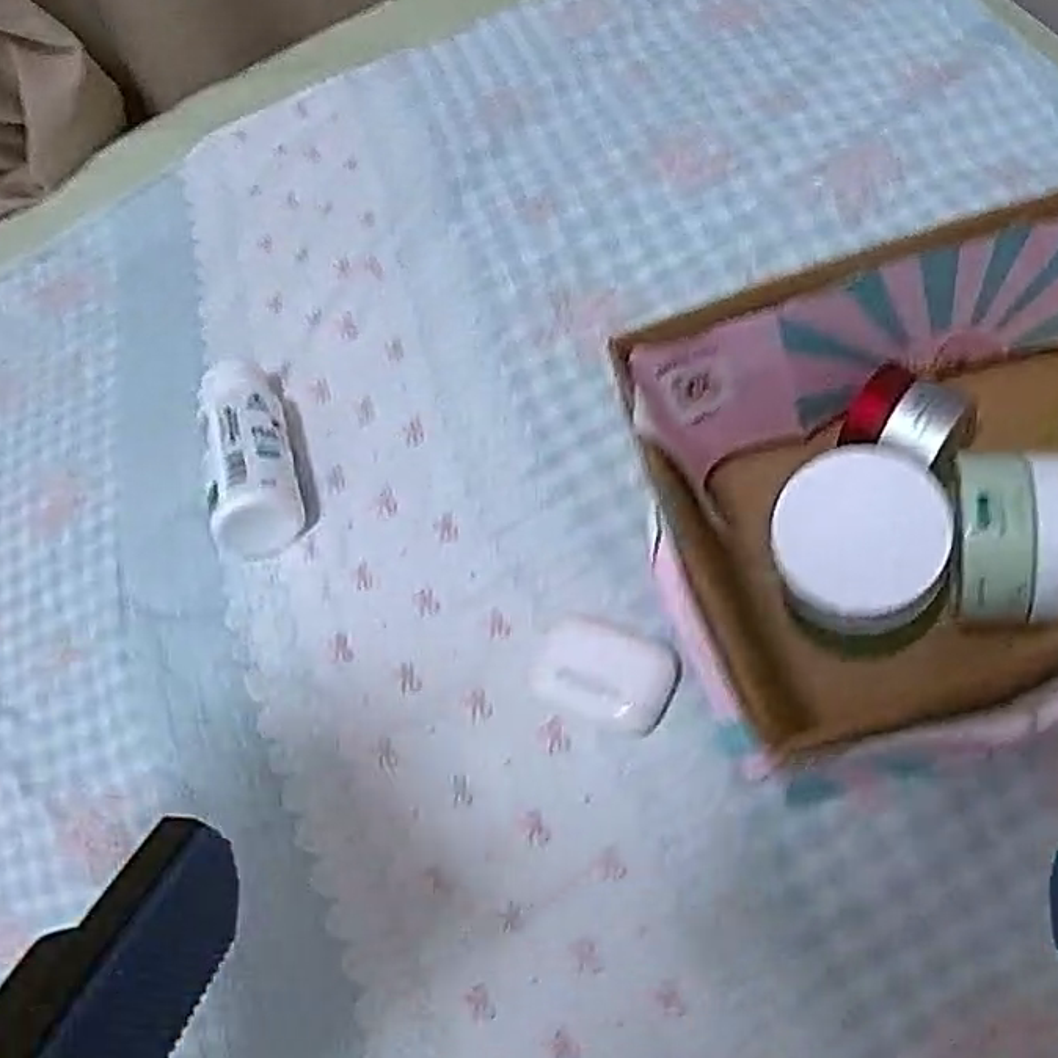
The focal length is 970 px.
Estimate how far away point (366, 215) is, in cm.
56.9
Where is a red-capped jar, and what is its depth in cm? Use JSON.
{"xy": [904, 413], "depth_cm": 37.5}
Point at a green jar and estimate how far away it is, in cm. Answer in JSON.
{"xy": [1022, 531], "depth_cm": 33.0}
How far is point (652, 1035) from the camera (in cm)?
34.2
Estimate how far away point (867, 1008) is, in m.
0.327
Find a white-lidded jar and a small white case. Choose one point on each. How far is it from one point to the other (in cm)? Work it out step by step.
White-lidded jar: pixel (865, 528), depth ~ 35.2 cm
Small white case: pixel (601, 677), depth ~ 40.7 cm
Difference across the image ~ 11.7 cm
Depth difference = 40.7 - 35.2 = 5.5 cm
Distance = sqrt(difference across the image**2 + depth difference**2) = sqrt(11.7**2 + 5.5**2) = 12.9 cm
